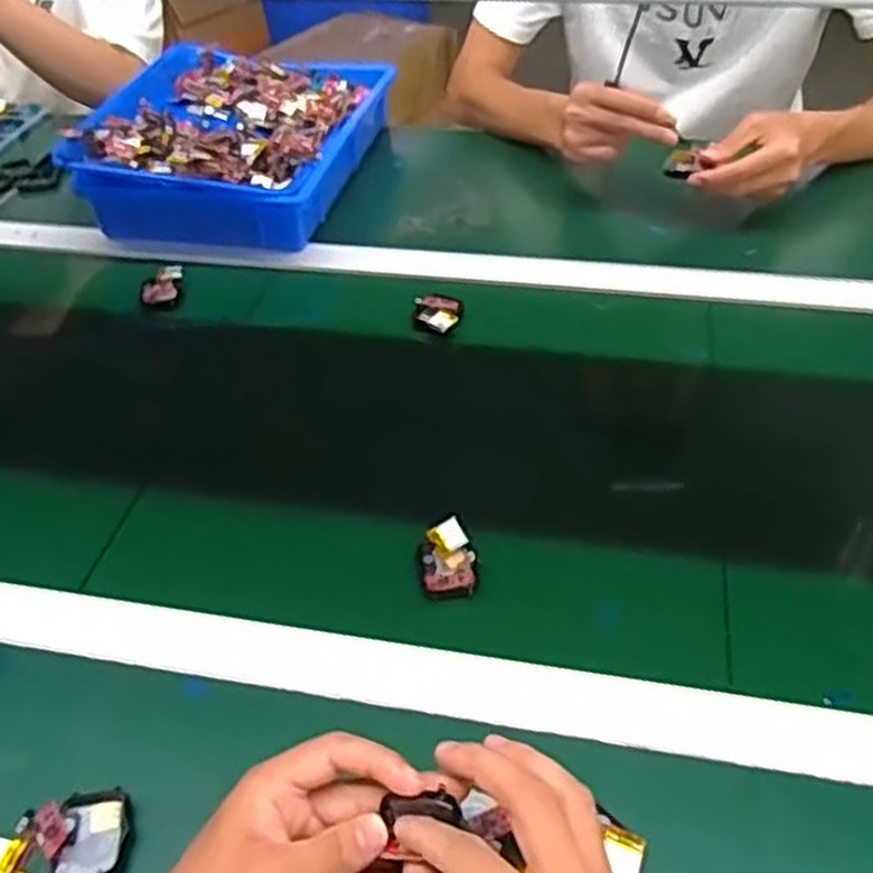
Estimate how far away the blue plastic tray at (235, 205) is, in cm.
95.7
